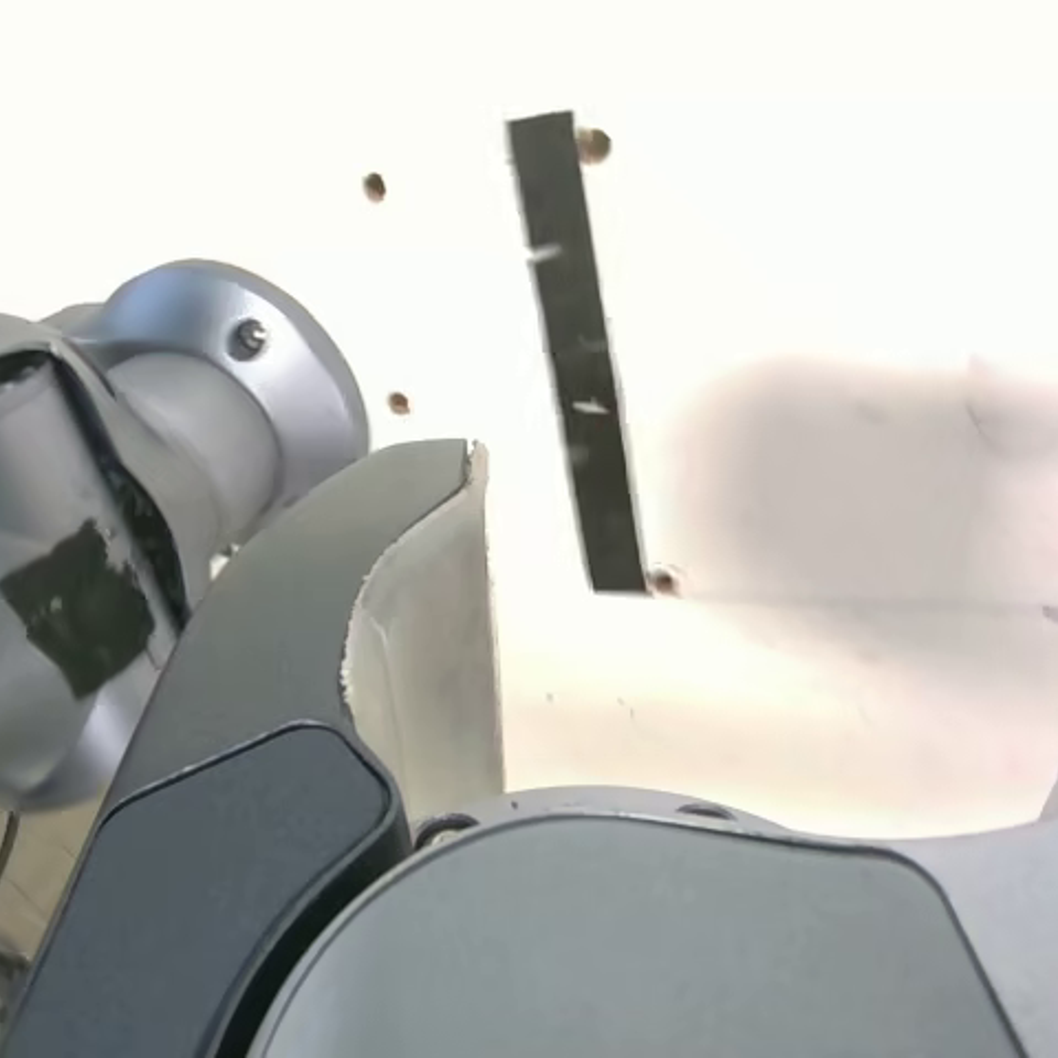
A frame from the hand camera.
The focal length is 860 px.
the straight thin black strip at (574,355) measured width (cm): 1.7
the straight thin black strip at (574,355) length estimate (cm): 15.0
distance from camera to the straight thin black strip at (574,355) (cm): 25.1
